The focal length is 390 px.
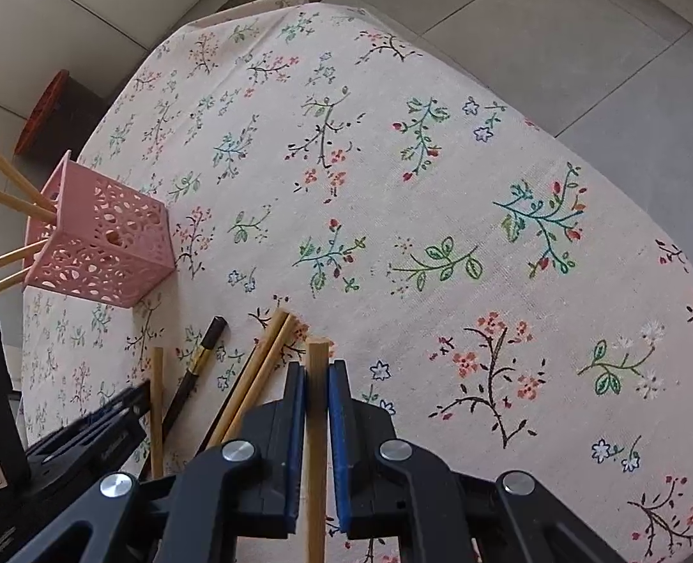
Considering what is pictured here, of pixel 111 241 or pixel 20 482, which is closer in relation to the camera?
pixel 20 482

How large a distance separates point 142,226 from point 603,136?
0.507 m

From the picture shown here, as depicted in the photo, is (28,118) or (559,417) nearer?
(559,417)

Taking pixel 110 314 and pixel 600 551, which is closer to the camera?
pixel 600 551

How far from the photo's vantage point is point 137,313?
0.291m

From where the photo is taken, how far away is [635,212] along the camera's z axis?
0.465 feet

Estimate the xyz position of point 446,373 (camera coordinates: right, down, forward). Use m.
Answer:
(0.044, 0.040, 0.167)

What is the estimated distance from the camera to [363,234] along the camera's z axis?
0.673 feet

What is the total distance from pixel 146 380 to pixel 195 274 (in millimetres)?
89

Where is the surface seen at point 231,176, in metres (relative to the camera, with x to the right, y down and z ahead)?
(-0.082, -0.076, 0.270)

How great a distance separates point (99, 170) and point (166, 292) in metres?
0.242

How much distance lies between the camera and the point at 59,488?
0.404 ft

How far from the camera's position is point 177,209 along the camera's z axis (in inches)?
11.56

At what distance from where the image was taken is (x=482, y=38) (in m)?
0.500

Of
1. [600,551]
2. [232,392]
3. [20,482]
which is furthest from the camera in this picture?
[232,392]

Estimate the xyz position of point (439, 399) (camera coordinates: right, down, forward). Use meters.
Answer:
(0.042, 0.052, 0.165)

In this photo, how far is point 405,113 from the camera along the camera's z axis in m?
0.211

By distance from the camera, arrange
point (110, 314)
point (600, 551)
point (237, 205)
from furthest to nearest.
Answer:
point (110, 314)
point (237, 205)
point (600, 551)

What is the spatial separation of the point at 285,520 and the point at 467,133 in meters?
0.190

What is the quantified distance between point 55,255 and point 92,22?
3.370 ft

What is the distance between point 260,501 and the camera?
0.068 m

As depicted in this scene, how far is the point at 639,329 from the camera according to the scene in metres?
0.129

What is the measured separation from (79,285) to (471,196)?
0.872ft
